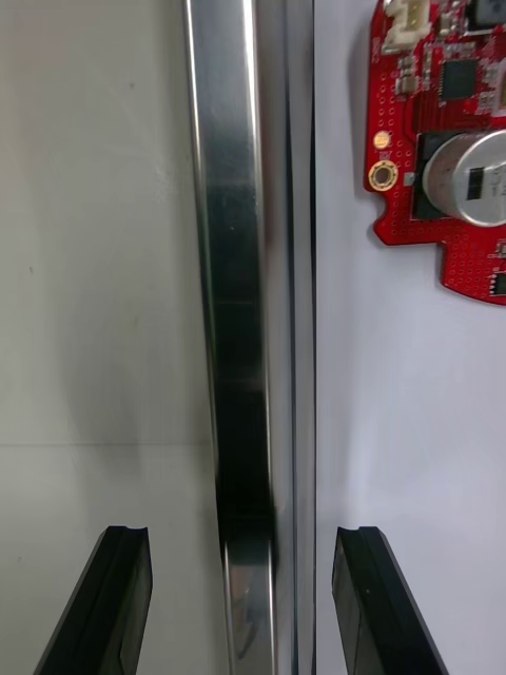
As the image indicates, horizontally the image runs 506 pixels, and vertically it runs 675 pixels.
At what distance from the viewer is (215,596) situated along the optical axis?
13.0 cm

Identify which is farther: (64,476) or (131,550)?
(64,476)

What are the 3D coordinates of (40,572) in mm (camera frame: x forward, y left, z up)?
(130, 64, -74)

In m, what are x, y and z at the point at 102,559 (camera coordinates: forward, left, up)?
(0.090, 0.031, -0.049)

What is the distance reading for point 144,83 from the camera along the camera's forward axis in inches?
3.52

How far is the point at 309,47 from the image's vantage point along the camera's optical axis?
85 mm

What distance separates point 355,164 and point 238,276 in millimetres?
43

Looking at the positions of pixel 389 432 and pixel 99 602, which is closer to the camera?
pixel 99 602

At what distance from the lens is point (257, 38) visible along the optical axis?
6.1 centimetres

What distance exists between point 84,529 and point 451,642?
0.121 m

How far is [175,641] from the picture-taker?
0.136 meters

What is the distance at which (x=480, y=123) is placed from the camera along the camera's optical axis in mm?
82

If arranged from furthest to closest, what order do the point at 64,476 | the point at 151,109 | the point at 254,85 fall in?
the point at 64,476 > the point at 151,109 > the point at 254,85

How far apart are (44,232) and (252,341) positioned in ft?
0.203

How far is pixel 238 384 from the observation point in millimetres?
75

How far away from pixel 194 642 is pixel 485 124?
6.54 inches

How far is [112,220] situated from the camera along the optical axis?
0.098m

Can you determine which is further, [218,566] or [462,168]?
[218,566]

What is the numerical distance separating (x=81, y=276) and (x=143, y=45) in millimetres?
53

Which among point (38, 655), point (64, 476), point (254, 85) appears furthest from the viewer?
point (38, 655)

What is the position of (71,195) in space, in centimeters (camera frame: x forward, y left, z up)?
(9.7, 4.0, 3.3)

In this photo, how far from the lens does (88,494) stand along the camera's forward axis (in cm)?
12.1

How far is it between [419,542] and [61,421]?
108 mm
